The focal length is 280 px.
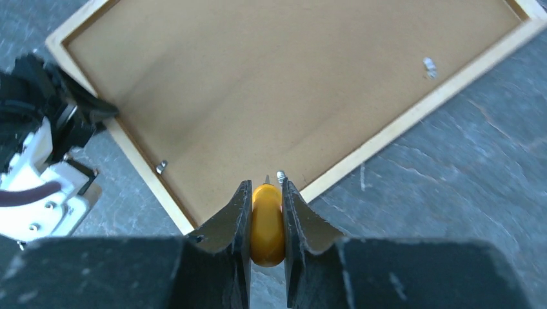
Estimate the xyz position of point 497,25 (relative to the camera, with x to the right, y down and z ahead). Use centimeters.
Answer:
(23.8, -13.8, 29.3)

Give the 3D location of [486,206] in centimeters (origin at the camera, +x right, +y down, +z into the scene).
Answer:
(23.2, 5.5, 29.8)

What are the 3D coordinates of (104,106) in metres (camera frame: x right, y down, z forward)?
(-0.181, -0.053, 0.299)

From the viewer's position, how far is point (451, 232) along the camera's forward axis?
0.302m

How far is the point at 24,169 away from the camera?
17.6 centimetres

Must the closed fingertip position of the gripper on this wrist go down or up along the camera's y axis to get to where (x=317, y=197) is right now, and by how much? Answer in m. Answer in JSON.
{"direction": "down", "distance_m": 0.031}

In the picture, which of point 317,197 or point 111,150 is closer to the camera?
point 317,197

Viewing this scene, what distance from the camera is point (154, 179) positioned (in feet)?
1.060

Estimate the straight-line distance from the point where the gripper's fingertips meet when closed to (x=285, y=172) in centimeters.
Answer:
16.5

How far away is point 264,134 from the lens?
31.5 centimetres

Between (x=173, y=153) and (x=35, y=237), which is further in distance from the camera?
(x=173, y=153)

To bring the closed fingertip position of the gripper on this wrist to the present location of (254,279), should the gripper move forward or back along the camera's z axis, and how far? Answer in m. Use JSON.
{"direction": "back", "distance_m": 0.098}

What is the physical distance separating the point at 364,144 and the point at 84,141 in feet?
0.870

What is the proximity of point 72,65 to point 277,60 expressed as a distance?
0.812ft

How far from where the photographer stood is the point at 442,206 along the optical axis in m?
0.303

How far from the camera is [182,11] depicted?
0.321 metres

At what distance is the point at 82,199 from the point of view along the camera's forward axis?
0.184 m

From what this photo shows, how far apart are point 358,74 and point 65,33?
1.164 feet

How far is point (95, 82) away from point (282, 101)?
8.96 inches

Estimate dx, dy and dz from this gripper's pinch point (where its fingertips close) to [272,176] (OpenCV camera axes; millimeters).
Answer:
(2, 6, 165)

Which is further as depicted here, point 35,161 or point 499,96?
point 499,96

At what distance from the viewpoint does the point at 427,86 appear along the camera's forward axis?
30.0cm

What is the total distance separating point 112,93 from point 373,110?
0.998ft

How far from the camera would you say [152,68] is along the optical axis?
325 millimetres

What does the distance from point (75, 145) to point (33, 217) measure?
6.3cm
